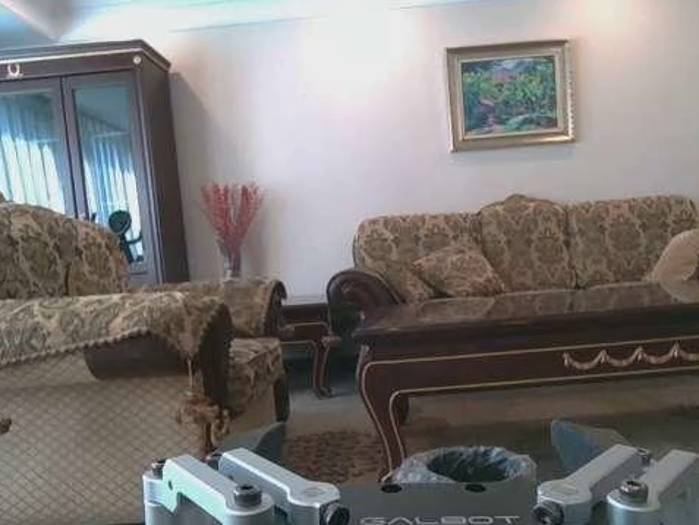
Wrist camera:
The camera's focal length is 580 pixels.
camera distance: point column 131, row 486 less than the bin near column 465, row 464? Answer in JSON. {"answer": false}
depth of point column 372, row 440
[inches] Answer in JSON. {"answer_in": 90.6}
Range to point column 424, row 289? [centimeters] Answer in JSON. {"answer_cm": 315.8}
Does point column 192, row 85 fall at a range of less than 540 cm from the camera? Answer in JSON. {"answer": true}
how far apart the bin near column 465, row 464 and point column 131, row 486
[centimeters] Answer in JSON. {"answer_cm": 92.1}
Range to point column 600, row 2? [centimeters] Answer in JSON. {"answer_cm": 377.8}
